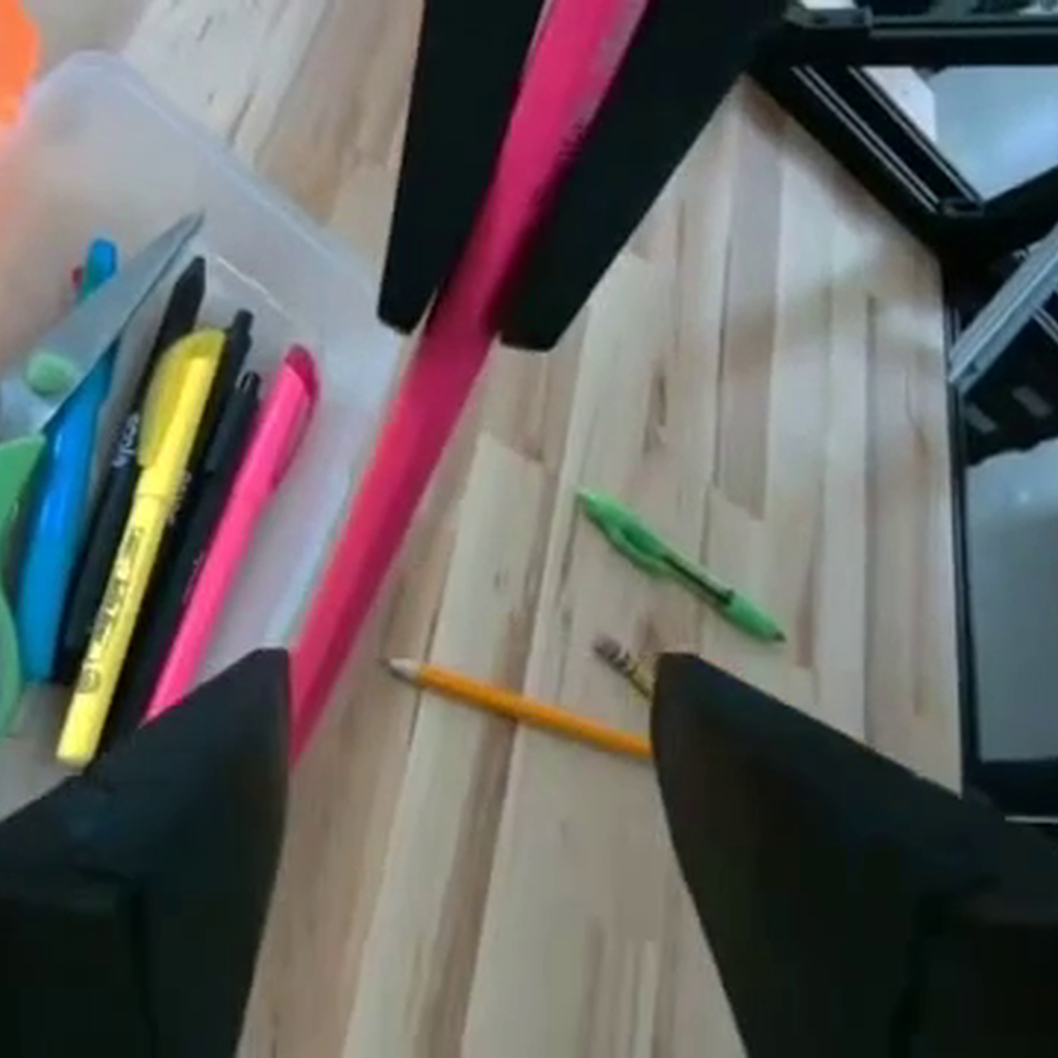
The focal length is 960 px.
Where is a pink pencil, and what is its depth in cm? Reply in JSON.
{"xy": [580, 45], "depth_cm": 8.6}
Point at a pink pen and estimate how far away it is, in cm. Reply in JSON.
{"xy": [292, 392], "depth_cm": 31.8}
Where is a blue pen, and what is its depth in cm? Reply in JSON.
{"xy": [57, 515], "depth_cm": 25.7}
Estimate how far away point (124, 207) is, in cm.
29.6
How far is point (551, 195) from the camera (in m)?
0.09
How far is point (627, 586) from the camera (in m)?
0.41
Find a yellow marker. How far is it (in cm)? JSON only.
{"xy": [189, 368], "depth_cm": 29.0}
